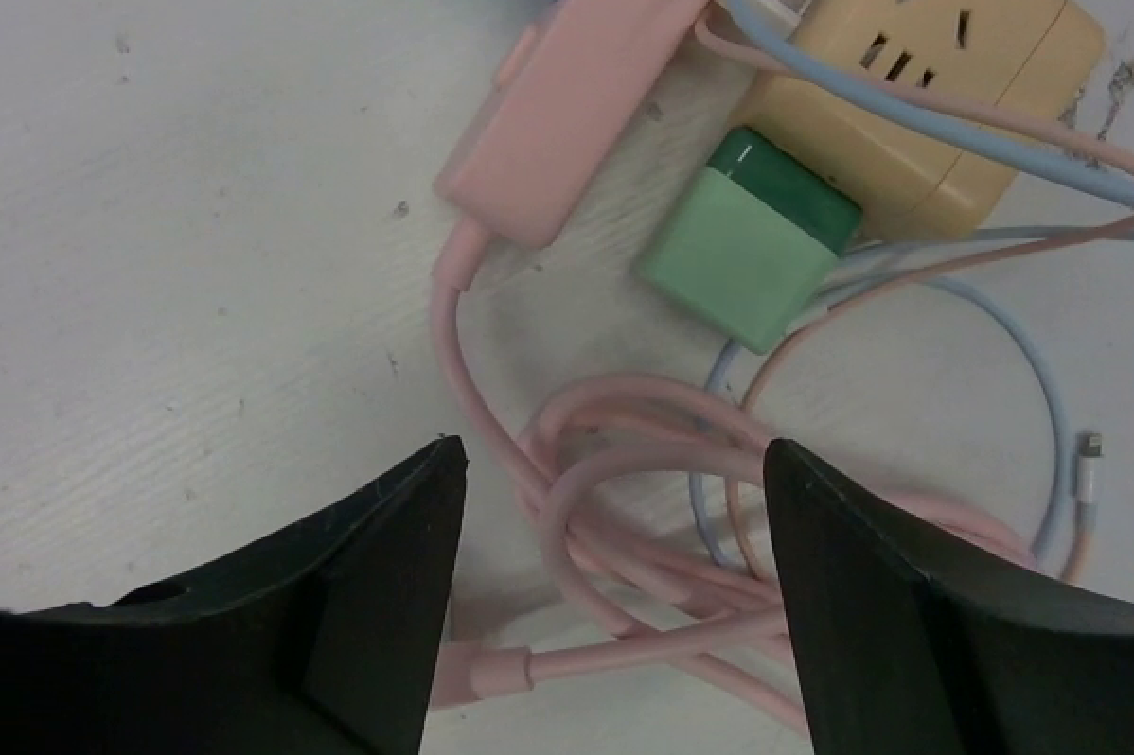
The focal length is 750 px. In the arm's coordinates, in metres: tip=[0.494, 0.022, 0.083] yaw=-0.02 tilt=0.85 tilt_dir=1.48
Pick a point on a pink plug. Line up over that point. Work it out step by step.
Pink plug: at (582, 69)
Going straight down, the gripper lands at: (601, 428)
Gap right in the image: about -0.006 m
Gap up in the image: about 0.084 m
Image right, in the arm's axes = (cos(yaw), sin(yaw)) = (cos(-0.02), sin(-0.02)) = (1.000, -0.020)
Image up, in the arm's axes = (-sin(yaw), cos(yaw)) = (0.020, 1.000)
Move = gap right * image right + gap up * image up = -0.006 * (1.000, -0.020) + 0.084 * (0.020, 1.000) = (-0.004, 0.084) m
New position = tip + move = (0.494, 0.022) + (-0.004, 0.084) = (0.490, 0.106) m
Length of the move = sqrt((-0.004)^2 + 0.084^2) = 0.084 m
Already lined up (within 0.02 m)? 0.084 >= 0.02, so no
